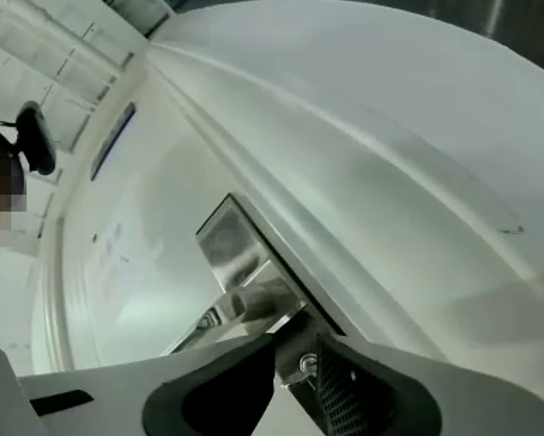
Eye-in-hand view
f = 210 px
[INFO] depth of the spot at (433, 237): 4.2 inches
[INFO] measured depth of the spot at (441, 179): 4.3 inches
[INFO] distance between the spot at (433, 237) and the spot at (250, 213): 6.7 inches
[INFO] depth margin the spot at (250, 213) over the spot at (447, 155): 4.6 inches
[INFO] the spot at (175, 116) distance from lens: 15.3 inches
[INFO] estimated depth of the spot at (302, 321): 6.3 inches
